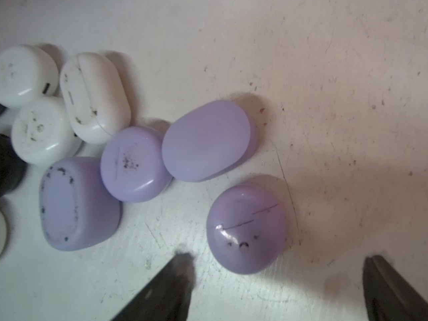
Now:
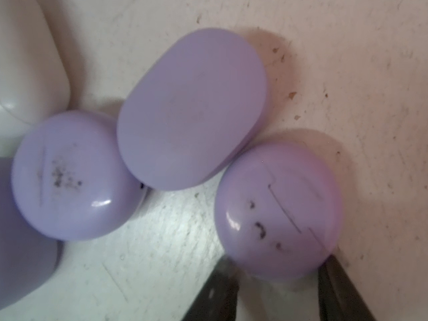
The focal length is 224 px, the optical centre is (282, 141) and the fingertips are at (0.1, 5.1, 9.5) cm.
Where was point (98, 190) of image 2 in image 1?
[147, 172]
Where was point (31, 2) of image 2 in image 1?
[112, 67]
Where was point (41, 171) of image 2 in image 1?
[117, 159]
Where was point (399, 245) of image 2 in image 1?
[334, 204]
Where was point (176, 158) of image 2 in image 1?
[194, 163]
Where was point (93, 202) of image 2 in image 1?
[143, 179]
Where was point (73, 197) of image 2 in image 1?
[133, 174]
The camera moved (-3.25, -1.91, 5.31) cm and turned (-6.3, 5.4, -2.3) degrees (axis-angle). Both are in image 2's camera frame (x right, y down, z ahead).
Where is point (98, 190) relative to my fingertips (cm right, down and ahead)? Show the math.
Match in image 1: (147, 172)
Lens distortion: small
Without the rotation = (147, 172) rotated by (6.3, -5.4, 2.3) degrees = (117, 142)
Parallax in y = 142 - 190 = -48 px
Pixels from centre = 142 - 141 = 1 px
Depth = (focal length * move down - pixels from centre * move ahead) / parallax = (224 * (-1.91) - 1 * 5.31) / (-48) = (-427.84 - 5.31) / (-48) = -433.15 / (-48) = 9.0 cm
Right of the camera ≈ -7.4 cm
Down from the camera ≈ 1.8 cm
Offset = (right, down, depth) - fingertips = (-7.4, 1.8, 9.0) - (0.1, 5.1, 9.5) = (-7.5, -3.3, -0.5) cm
Between the fingers? no
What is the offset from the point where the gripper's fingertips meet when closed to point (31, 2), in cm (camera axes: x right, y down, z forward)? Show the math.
Match in image 1: (112, 67)
Lens distortion: small
Without the rotation = (112, 67) rotated by (6.3, -5.4, 2.3) degrees = (71, 23)
Parallax in x = 71 - 31 = 40 px
Pixels from centre = 71 - 282 = -211 px
Depth = (focal length * move right - pixels from centre * move ahead) / parallax = (224 * (-3.25) - (-211) * 5.31) / 40 = (-728 - (-1120.41)) / 40 = 392.41 / 40 = 9.8 cm
Right of the camera ≈ -11.0 cm
Down from the camera ≈ -5.7 cm
Offset = (right, down, depth) - fingertips = (-11.0, -5.7, 9.8) - (0.1, 5.1, 9.5) = (-11.1, -10.8, 0.3) cm
Between the fingers? no
